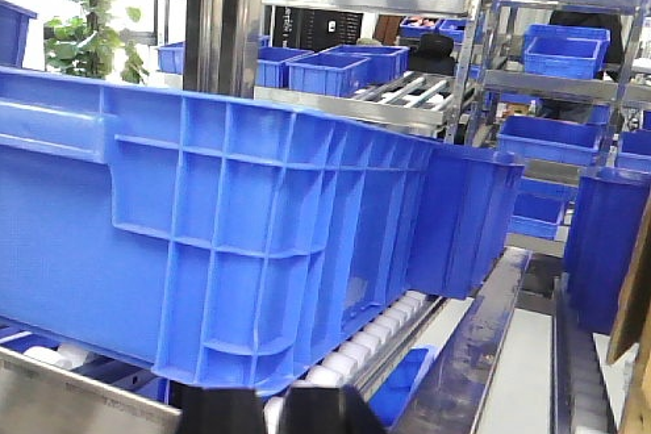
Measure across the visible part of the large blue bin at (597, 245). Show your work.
True size ≈ 16.4 cm
Edge pixels: (578, 319), (619, 169)
Apparent size = √((619 - 578)² + (319 - 169)²) = 156 px
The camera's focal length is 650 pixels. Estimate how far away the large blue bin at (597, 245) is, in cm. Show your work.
Distance = focal length × true size / apparent size = 650 × 16.4 / 156 = 68.3 cm
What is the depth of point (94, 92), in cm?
38.0
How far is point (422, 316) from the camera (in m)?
0.713
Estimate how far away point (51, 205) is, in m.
0.415
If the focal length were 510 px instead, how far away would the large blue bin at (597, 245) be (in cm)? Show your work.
Distance = focal length × true size / apparent size = 510 × 16.4 / 156 = 53.6 cm
